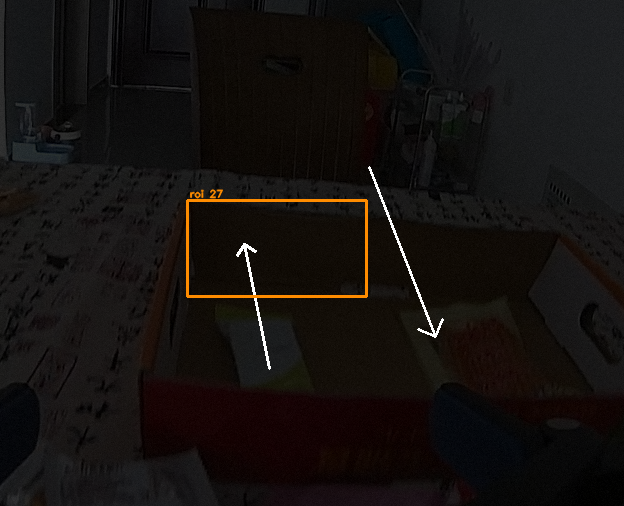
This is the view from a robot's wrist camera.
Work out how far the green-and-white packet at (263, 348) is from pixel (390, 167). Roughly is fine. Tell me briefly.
Roughly 6 feet.
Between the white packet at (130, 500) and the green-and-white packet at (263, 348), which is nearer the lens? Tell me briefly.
Going with the white packet.
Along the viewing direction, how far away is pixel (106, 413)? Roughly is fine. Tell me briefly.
The camera is 1 foot from pixel (106, 413).
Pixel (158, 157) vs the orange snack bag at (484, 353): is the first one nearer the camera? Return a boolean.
False
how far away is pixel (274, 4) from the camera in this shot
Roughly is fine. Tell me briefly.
15 feet from the camera.
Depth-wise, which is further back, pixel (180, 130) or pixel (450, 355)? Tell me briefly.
Pixel (180, 130).
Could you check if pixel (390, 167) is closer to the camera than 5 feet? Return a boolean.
False
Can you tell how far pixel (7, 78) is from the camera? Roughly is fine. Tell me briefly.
It's roughly 8 feet from the lens.
